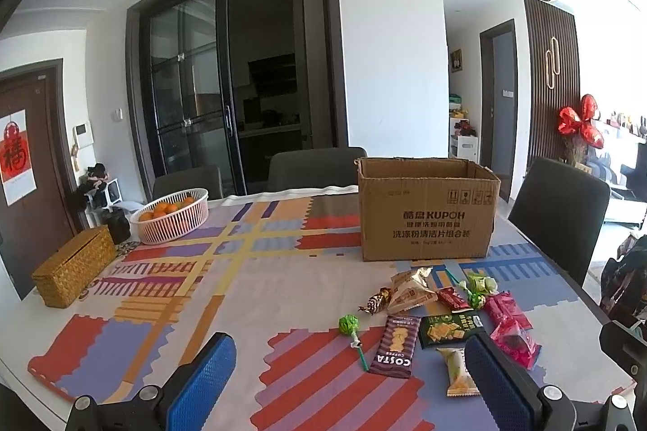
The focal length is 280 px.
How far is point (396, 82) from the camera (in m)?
1.33
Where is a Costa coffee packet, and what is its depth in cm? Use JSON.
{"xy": [394, 355], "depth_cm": 29.8}
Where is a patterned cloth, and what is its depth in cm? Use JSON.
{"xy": [271, 273], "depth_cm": 46.9}
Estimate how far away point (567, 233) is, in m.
0.69
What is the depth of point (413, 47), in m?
1.21
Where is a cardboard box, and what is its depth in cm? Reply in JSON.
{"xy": [422, 208], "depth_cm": 42.3}
